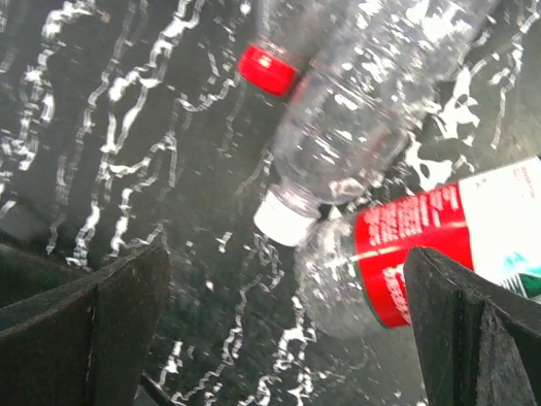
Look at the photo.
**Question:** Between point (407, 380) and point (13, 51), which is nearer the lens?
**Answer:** Going with point (407, 380).

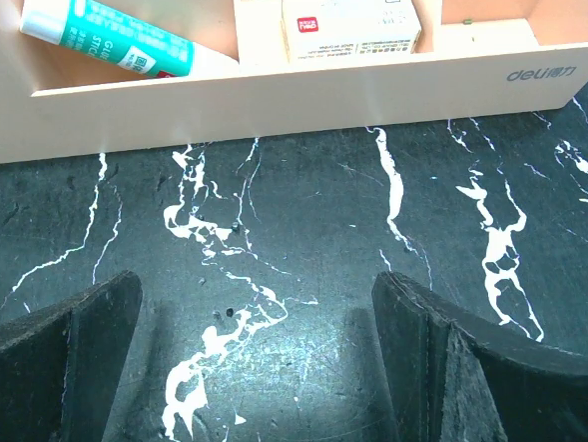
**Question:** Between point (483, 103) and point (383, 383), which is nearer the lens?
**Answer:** Going with point (383, 383).

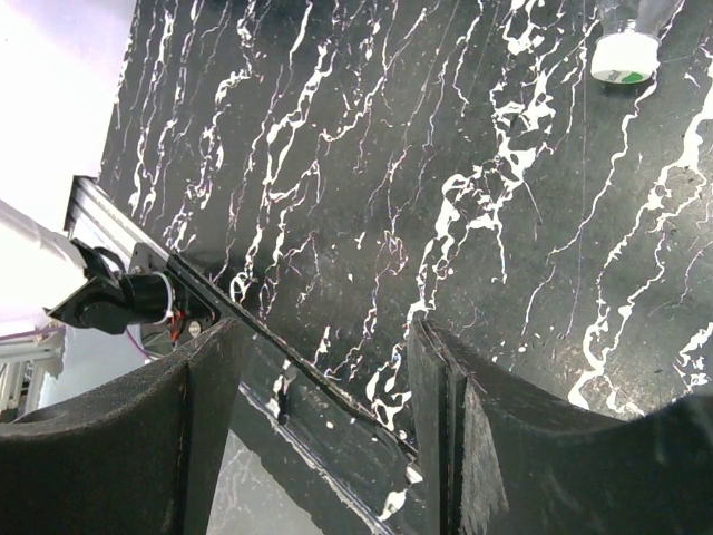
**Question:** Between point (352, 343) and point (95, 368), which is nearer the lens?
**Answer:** Going with point (352, 343).

